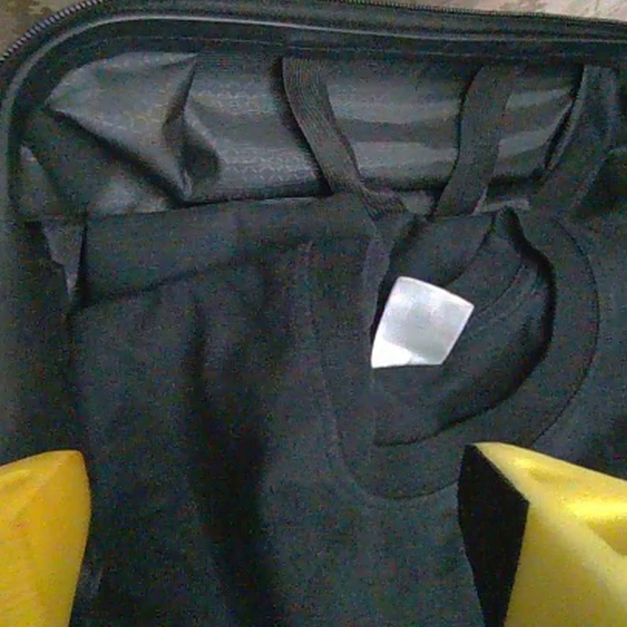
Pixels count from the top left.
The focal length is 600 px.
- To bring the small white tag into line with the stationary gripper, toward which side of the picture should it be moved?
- left
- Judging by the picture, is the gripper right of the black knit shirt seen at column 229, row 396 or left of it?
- right
